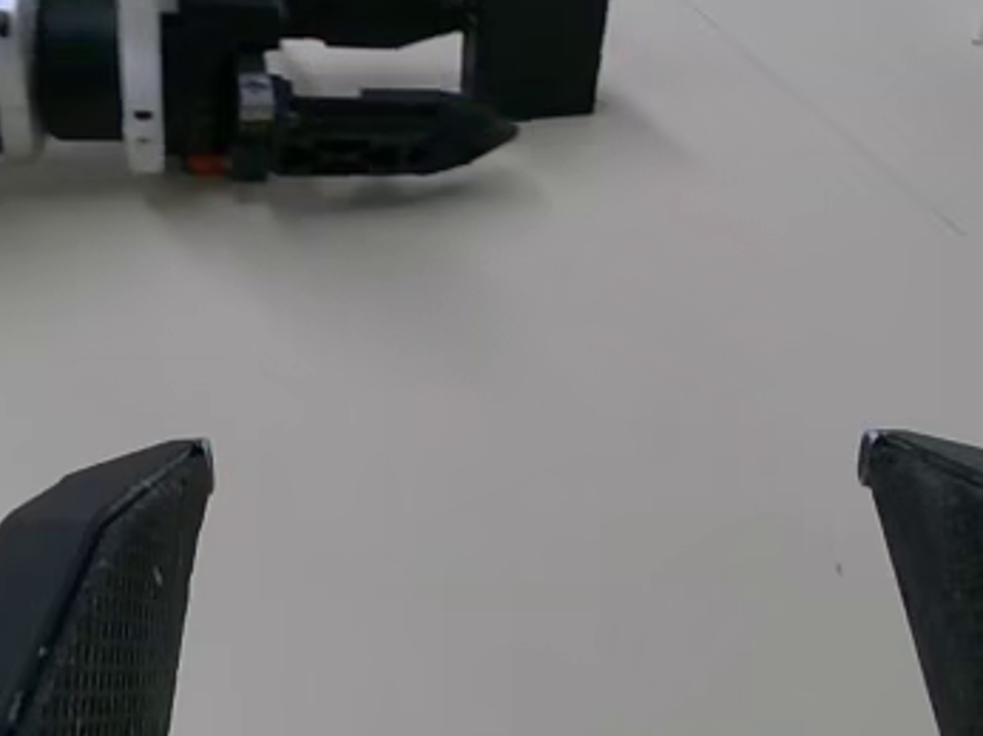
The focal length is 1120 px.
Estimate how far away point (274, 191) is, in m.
0.348
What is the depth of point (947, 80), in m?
0.413
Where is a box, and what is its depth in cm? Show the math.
Position in the image: (541, 24)
Opposite edges: (464, 29), (603, 29)
Span in the image = 603 - 464 = 139 px
Real span: about 4.5 cm
Depth = focal length * real span / span in the image = 1120 * 4.5 / 139 = 36.3 cm
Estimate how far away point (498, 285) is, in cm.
32.1
